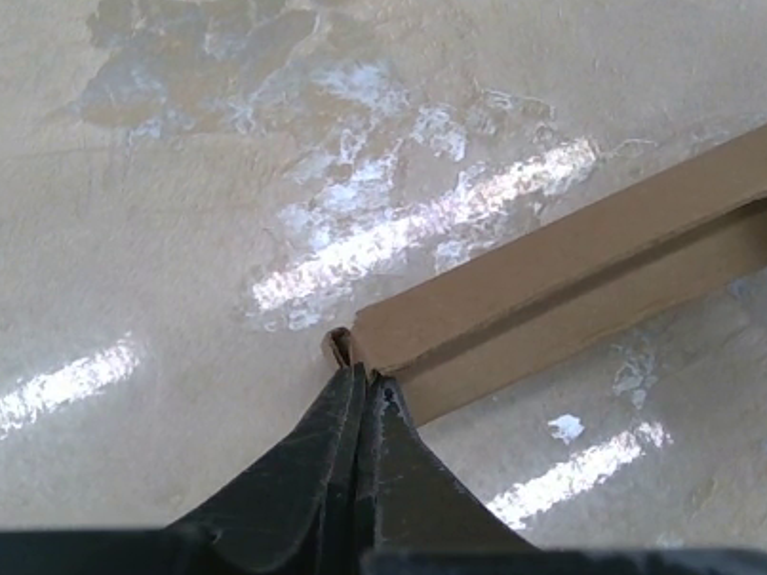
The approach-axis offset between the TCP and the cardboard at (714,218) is 29 millimeters.
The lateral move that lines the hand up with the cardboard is 72 millimeters right.
